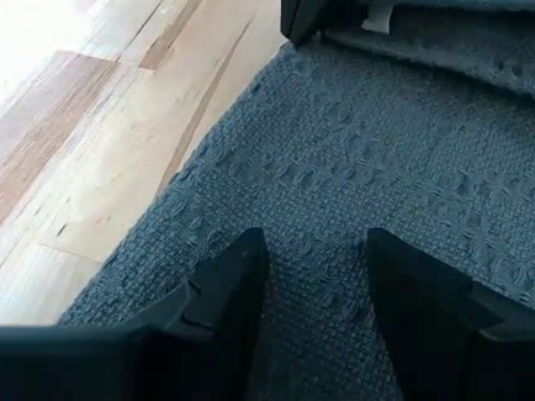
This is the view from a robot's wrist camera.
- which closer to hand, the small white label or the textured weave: The textured weave
